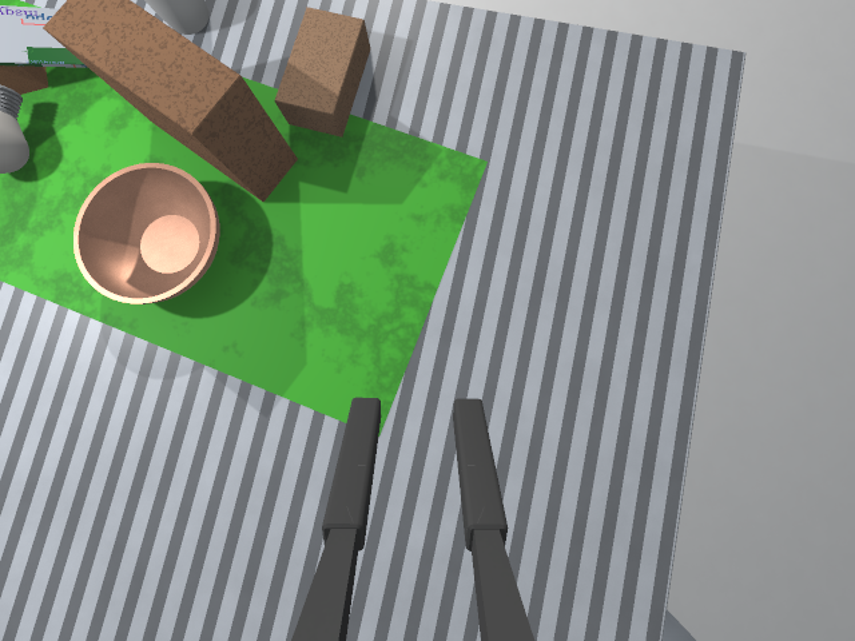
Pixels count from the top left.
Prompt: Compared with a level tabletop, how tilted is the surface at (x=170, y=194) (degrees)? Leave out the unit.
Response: 38

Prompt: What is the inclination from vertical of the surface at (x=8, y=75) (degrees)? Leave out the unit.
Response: 0

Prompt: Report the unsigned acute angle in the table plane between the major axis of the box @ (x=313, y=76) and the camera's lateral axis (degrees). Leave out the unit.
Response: 74

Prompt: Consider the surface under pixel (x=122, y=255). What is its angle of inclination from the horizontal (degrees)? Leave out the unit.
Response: 35

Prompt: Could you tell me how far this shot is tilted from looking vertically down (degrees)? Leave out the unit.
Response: 8

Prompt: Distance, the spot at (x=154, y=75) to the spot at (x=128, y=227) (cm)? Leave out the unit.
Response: 16.8

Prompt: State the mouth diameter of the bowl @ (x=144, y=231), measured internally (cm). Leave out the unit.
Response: 12.5

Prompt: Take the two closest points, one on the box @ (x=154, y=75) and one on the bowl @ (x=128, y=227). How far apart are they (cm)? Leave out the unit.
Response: 2.2

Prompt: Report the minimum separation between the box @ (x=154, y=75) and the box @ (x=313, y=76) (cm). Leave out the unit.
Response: 2.5

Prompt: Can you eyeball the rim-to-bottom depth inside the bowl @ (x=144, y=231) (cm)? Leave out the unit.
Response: 3.6

